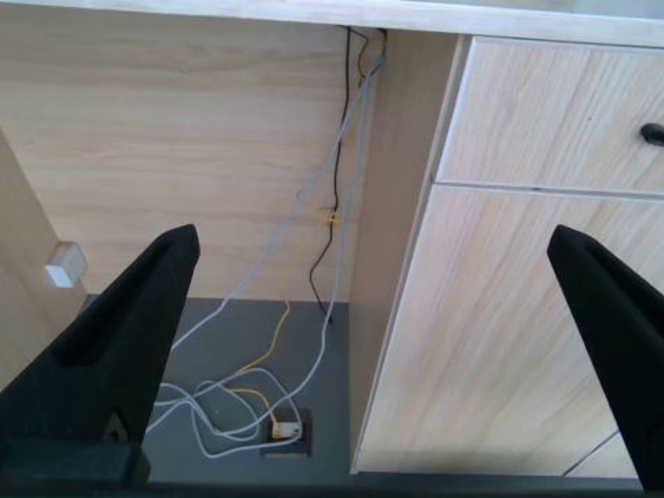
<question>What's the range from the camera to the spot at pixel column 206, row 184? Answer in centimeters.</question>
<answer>Approximately 104.0 centimeters.</answer>
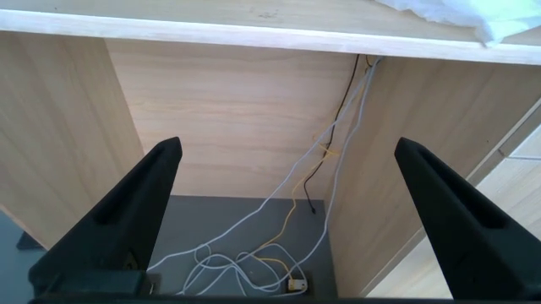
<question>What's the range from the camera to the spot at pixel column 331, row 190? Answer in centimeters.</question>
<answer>Approximately 115.3 centimeters.</answer>
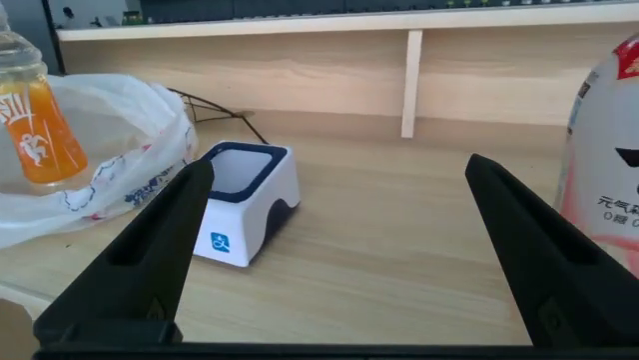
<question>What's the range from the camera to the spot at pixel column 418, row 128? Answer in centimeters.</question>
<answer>Approximately 54.6 centimeters.</answer>
